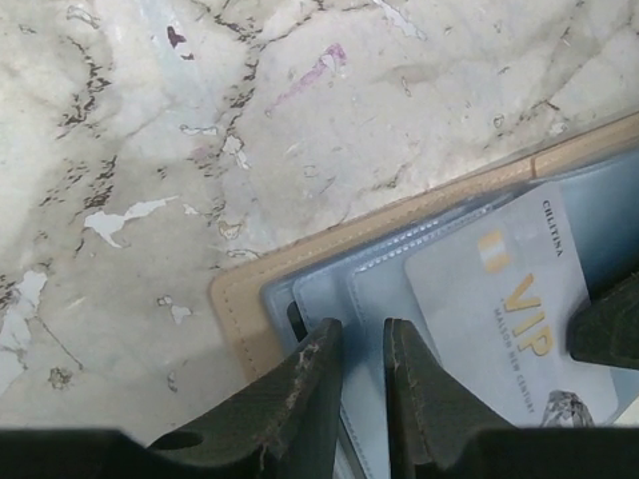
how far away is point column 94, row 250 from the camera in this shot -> Depth: 14.2 centimeters.
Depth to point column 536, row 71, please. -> The depth is 17.1 centimeters.
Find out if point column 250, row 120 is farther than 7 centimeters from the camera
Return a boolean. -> true
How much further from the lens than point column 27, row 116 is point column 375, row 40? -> By about 2.0 centimeters.
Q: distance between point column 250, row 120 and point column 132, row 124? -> I get 2.7 centimeters.
